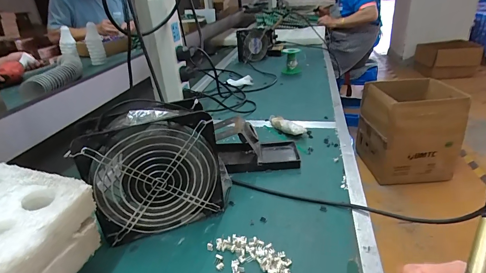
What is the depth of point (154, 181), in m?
0.337
